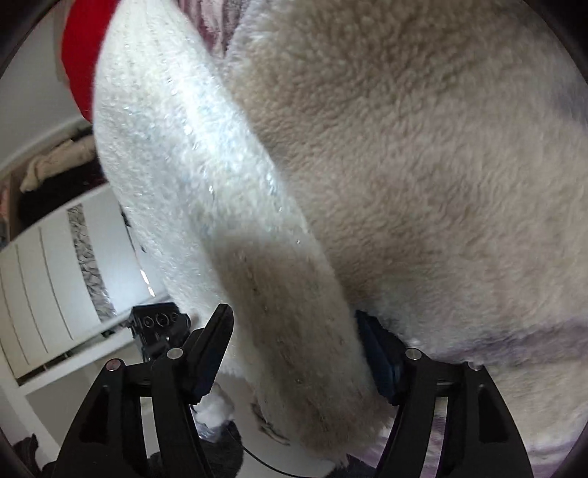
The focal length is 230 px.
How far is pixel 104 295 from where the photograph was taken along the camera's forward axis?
1080 millimetres

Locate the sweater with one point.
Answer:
[228,228]

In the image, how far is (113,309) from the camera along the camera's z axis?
109.6cm

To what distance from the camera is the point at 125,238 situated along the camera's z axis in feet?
3.953

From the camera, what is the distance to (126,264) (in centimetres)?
119.1

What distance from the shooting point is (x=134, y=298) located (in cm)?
119.2

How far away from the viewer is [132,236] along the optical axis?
1.233 m
